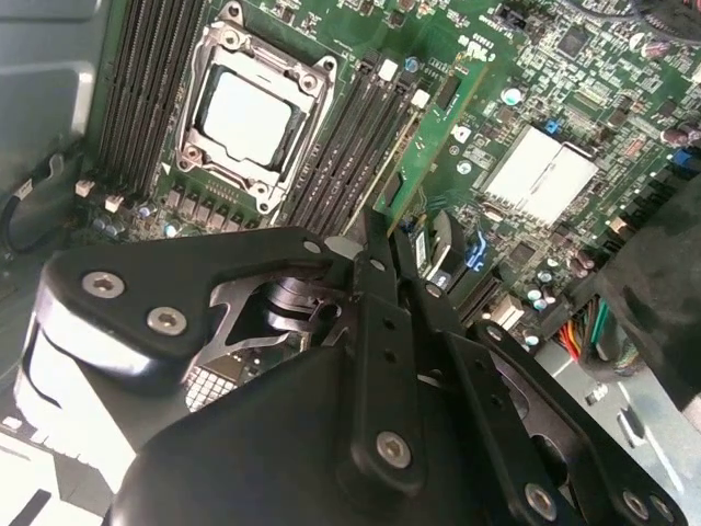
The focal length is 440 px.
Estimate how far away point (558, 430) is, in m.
0.099
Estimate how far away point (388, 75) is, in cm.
21.3
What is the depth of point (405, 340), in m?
0.093
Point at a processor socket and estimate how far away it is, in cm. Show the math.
Pixel: (256, 103)
Edges: (190, 77), (314, 141)
Span in the image = √((314 - 190)² + (141 - 77)²) = 140 px
True span ≈ 7.7 cm
Distance = focal length × true span / span in the image = 440 × 7.7 / 140 = 24.2 cm
